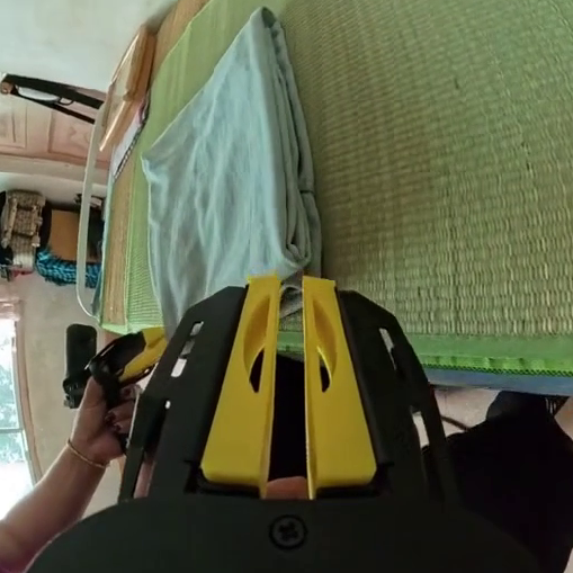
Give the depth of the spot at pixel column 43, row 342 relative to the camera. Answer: about 10.7 ft
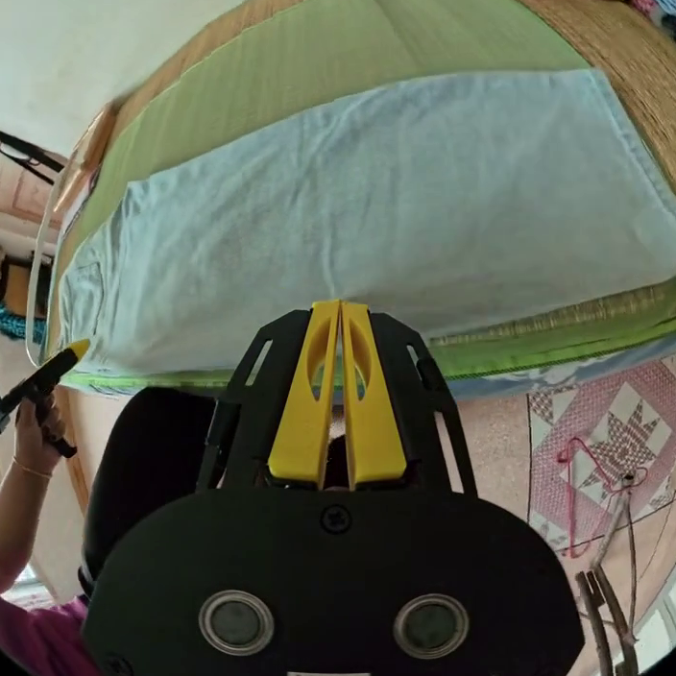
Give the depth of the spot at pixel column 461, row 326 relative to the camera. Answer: about 0.8 ft
